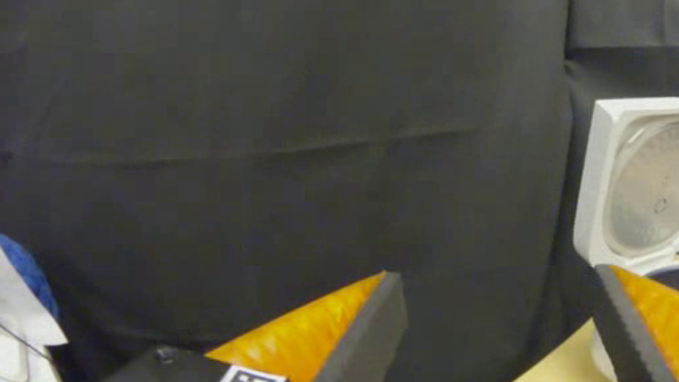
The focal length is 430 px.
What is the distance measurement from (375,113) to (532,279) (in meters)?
0.733

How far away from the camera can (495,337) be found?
1093 millimetres

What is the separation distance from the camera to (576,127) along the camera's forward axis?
3.471ft

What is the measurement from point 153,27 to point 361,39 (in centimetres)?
37.9

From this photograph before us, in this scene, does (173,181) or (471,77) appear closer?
(173,181)

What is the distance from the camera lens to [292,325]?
0.421ft

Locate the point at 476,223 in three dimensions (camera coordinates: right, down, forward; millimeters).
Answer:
(322, 95, 985)

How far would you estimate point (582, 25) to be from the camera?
0.972m

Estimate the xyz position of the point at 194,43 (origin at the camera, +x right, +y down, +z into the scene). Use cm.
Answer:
(-23.4, -22.7, 58.4)

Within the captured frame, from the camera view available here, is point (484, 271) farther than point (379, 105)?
Yes

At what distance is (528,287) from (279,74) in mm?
930

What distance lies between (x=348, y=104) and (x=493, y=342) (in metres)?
0.858

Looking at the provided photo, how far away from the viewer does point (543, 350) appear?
120.8cm

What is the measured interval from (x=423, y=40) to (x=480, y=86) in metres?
0.205

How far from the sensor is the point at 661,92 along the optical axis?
0.805 m

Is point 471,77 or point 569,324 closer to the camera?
point 471,77

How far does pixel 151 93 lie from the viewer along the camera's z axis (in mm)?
576

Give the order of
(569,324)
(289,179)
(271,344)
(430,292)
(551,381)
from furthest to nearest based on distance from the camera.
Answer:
1. (569,324)
2. (430,292)
3. (289,179)
4. (551,381)
5. (271,344)

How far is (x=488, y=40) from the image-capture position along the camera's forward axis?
88.7 cm

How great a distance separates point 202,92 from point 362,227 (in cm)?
41.2

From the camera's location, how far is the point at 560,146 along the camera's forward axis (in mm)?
1075

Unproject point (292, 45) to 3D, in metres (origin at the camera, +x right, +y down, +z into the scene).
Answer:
(-0.088, -0.261, 0.665)

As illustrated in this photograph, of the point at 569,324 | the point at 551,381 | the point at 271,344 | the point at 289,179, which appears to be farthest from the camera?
the point at 569,324
